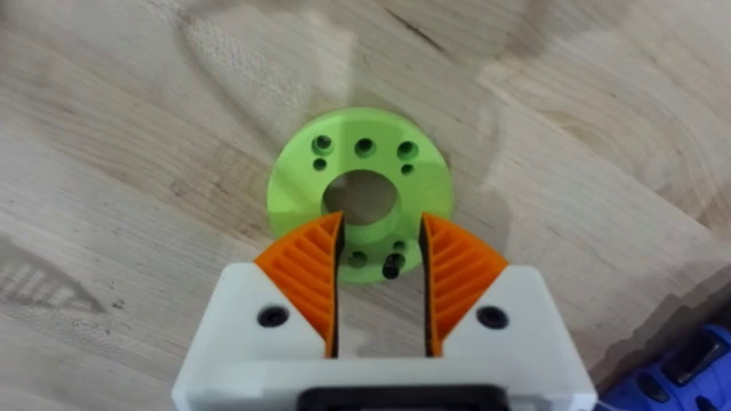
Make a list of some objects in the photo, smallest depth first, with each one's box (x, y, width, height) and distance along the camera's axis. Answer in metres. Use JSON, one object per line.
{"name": "black screw", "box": [257, 306, 32, 22], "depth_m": 0.092}
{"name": "black screw", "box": [476, 306, 33, 24], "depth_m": 0.092}
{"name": "green plastic ring", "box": [267, 107, 186, 176], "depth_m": 0.179}
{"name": "black screw", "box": [381, 264, 19, 16], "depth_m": 0.204}

